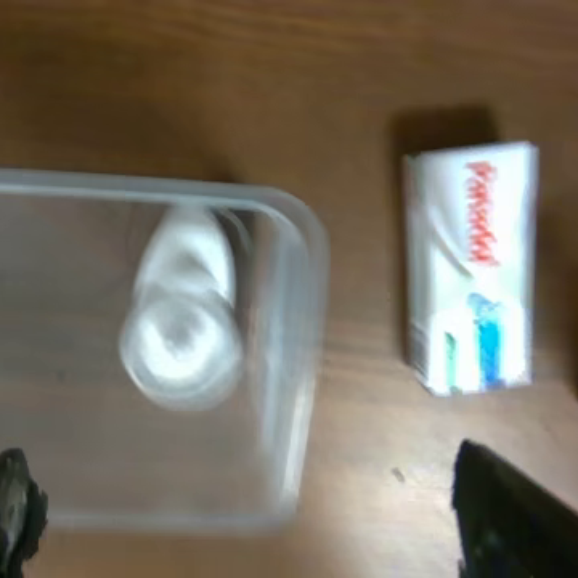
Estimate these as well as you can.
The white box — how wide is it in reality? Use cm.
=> 5.8 cm, roughly.
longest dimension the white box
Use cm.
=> It comes to about 12.3 cm.
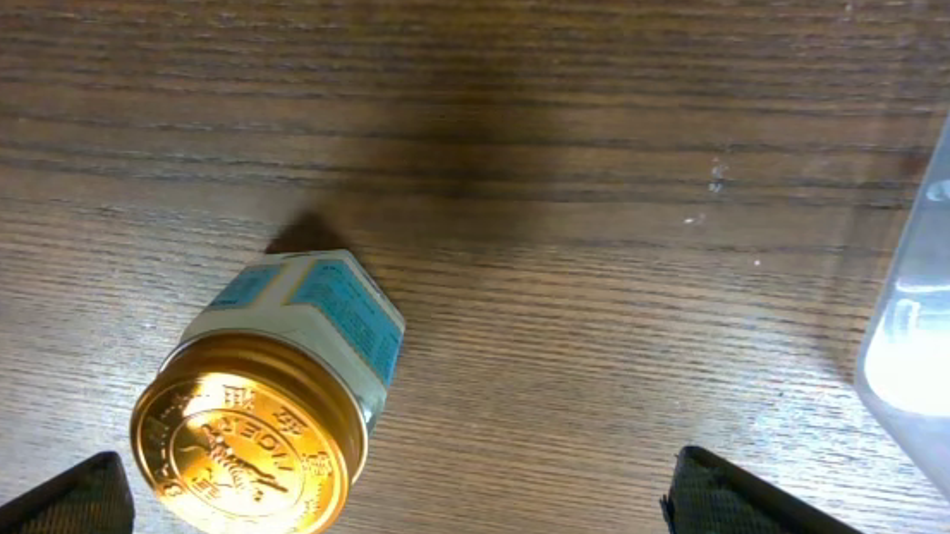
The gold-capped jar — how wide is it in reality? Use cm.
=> 3.8 cm, roughly.
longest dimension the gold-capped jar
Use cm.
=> It comes to about 6.1 cm.
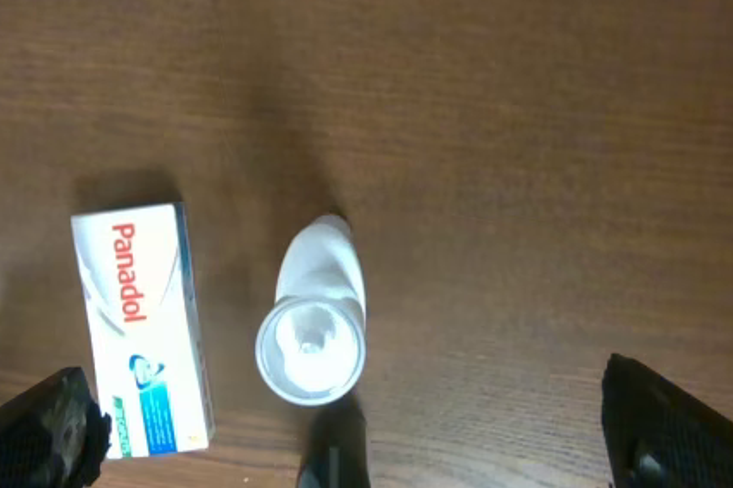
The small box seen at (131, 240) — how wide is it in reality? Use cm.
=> 5.0 cm, roughly.
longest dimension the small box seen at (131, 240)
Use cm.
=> It comes to about 12.0 cm.
